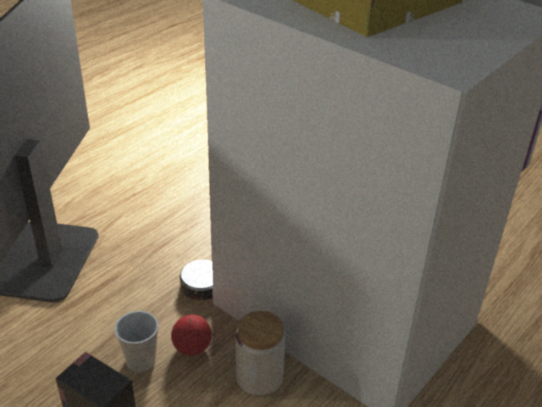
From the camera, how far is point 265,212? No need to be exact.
1.15 metres
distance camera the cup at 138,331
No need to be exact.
1.27 metres
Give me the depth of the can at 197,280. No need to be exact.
1.39 metres
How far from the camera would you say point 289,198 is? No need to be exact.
1.09 metres
